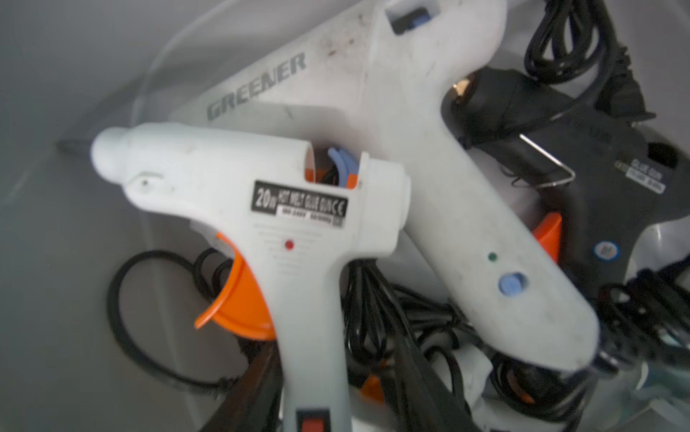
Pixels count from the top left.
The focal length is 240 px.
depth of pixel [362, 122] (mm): 91
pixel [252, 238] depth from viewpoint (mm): 70
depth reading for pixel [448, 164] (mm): 90
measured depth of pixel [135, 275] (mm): 103
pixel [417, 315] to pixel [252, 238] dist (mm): 109
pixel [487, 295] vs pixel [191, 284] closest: pixel [487, 295]
